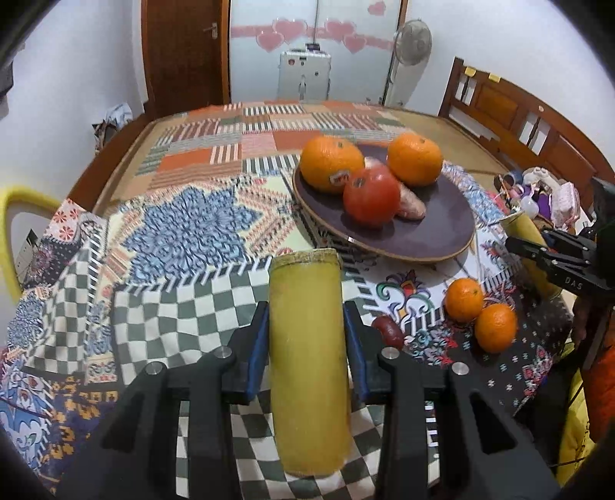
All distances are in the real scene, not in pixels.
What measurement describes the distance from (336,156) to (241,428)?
21.4 cm

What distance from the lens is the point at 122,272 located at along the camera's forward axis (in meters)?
0.16

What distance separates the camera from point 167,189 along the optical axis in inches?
9.60

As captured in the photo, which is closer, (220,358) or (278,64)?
(220,358)

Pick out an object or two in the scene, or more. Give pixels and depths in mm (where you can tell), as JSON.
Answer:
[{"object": "table", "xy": [185, 231], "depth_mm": 200}, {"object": "dark purple plate", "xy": [434, 227], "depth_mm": 209}, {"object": "red tomato", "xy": [371, 196], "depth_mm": 172}, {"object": "fan", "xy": [413, 42]}, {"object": "dark red fruit", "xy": [390, 333], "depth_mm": 133}]

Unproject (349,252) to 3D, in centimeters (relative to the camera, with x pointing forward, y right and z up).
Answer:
(19.5, 3.4, -0.4)

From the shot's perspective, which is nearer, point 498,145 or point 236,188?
point 236,188

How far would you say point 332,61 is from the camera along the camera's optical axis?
5.115ft

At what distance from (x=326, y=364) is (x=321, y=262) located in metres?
0.04

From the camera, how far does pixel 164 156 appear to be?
0.65m

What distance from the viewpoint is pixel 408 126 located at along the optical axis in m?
1.01

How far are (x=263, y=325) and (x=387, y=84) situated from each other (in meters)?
2.24

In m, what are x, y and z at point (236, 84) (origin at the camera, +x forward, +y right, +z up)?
(1.565, -0.603, 1.365)

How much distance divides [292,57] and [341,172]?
1.63 m

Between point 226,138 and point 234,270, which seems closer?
point 234,270

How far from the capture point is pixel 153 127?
855mm

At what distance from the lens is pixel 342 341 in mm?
97

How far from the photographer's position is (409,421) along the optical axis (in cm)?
4.6
